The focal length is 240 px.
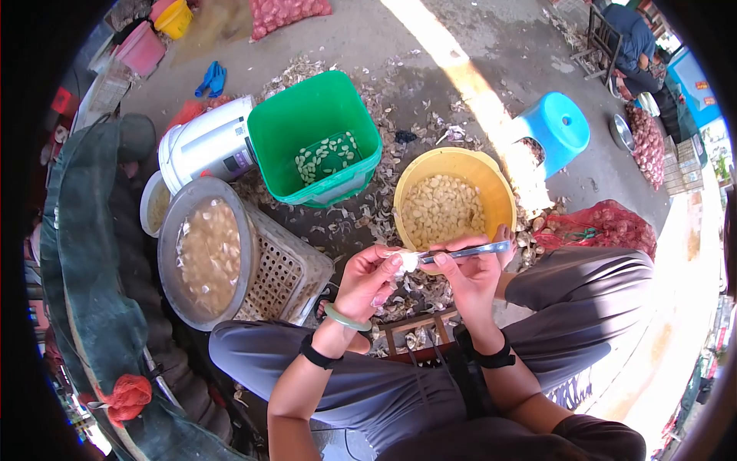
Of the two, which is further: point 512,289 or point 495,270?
point 512,289

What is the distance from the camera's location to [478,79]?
0.891 m

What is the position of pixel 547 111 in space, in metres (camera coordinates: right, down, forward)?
(0.585, -0.471, 0.597)

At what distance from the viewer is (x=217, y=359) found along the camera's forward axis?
13.17 inches

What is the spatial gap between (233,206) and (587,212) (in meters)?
1.018

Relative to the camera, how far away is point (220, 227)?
49.8cm

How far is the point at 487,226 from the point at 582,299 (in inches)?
21.26

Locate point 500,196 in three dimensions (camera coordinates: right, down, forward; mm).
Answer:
(376, -150, 688)

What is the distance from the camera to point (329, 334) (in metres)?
0.301

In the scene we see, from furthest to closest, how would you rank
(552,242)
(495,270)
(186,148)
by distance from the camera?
1. (552,242)
2. (186,148)
3. (495,270)

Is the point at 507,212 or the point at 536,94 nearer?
the point at 507,212

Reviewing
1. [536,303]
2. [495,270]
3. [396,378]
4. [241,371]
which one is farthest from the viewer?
[396,378]

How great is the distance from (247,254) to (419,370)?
1.423ft

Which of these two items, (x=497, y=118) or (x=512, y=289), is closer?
(x=512, y=289)

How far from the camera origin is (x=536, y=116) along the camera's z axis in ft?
2.053

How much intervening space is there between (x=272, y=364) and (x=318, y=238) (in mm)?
535

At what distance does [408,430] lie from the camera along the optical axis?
0.325 m

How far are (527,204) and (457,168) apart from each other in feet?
1.203

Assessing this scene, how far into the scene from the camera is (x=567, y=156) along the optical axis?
24.24 inches

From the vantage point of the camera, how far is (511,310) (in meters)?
0.813

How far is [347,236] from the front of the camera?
2.719 feet

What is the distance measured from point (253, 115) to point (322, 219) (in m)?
0.452

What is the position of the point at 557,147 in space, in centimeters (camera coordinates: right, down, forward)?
(61.4, -33.9, 62.0)
